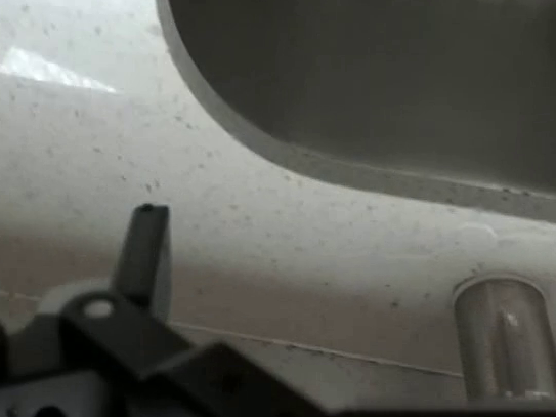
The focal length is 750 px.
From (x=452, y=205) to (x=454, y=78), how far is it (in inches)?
4.15

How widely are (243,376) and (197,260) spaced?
301 millimetres

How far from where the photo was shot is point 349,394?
0.416 m

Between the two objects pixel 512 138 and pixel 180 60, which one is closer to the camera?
pixel 180 60

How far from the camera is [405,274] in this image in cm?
38.2

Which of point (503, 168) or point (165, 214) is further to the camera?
point (503, 168)

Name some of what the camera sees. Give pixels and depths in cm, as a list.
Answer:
- metal cap [507, 336]: 35.3 cm

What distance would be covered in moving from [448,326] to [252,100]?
0.525ft

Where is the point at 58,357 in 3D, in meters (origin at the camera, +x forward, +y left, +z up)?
(0.111, 0.033, -0.022)

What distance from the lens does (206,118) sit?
32.5 centimetres

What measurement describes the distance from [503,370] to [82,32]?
23.3 cm

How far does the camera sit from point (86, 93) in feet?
1.052

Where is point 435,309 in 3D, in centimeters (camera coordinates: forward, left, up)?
(39.9, -8.1, -5.2)

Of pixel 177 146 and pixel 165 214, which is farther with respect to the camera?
pixel 177 146

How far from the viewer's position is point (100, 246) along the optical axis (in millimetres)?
391

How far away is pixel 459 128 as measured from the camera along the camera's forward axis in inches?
15.45

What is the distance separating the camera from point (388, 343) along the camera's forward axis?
1.388 feet

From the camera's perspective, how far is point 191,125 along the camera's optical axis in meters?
0.328
